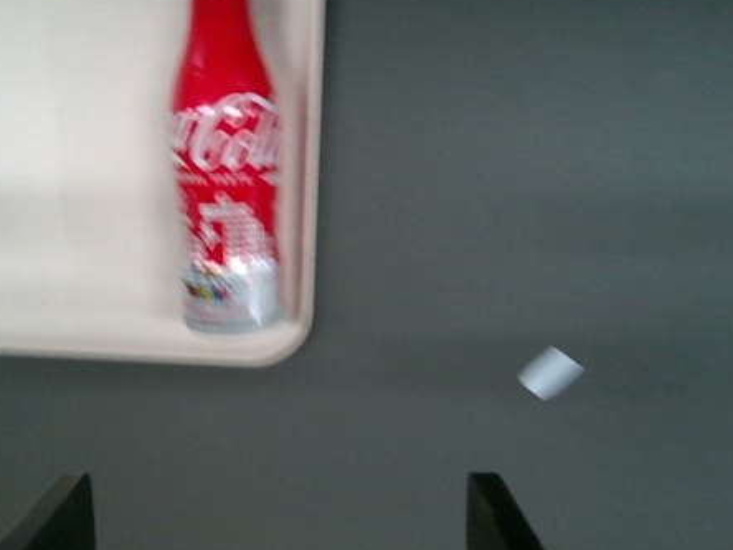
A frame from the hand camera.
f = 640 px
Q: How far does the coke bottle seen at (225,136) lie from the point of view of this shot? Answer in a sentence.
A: In this image, the depth of the coke bottle seen at (225,136) is roughly 295 mm.
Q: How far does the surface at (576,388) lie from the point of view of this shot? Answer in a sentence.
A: In this image, the depth of the surface at (576,388) is roughly 385 mm.
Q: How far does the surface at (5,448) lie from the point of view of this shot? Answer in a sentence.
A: In this image, the depth of the surface at (5,448) is roughly 370 mm.
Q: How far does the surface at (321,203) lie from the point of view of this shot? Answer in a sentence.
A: In this image, the depth of the surface at (321,203) is roughly 349 mm.
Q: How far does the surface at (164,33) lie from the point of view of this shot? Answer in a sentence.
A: In this image, the depth of the surface at (164,33) is roughly 320 mm.
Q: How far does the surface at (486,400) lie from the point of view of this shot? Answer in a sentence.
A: In this image, the depth of the surface at (486,400) is roughly 383 mm.
